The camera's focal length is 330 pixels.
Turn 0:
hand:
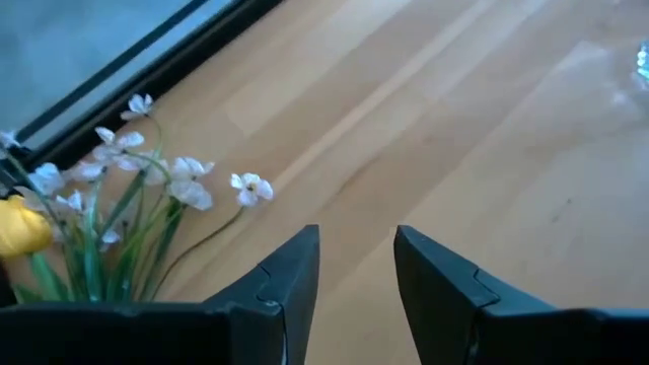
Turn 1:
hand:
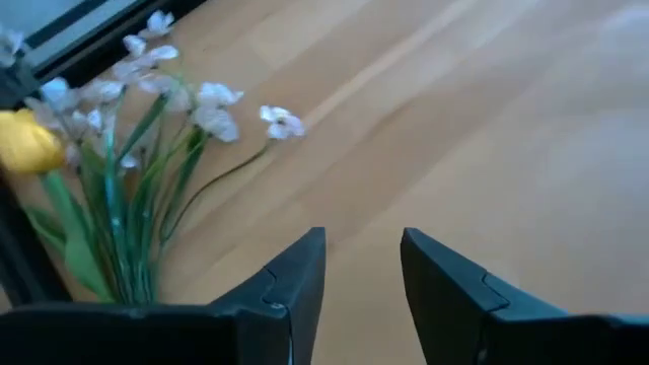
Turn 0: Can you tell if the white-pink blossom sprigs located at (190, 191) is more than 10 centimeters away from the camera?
Yes.
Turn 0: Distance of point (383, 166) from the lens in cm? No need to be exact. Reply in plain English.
It's 26 centimeters away.
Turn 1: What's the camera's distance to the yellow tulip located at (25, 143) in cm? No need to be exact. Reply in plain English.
Depth: 22 centimeters.
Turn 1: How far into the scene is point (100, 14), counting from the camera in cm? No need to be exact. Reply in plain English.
Depth: 27 centimeters.
